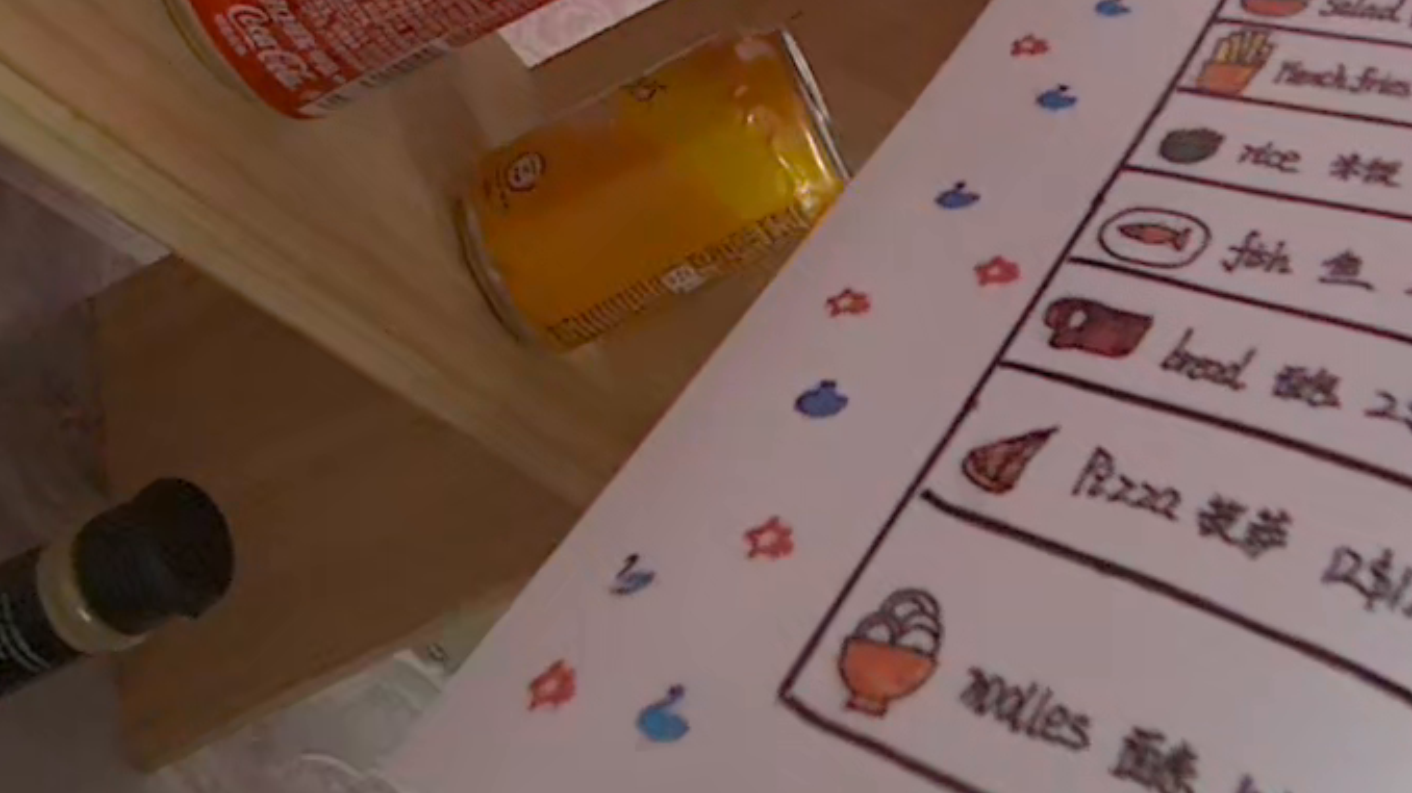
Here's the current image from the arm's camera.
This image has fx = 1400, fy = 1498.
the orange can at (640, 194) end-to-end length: 12 cm
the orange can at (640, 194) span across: 6 cm
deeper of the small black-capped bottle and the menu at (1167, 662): the small black-capped bottle
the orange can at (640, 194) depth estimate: 42 cm
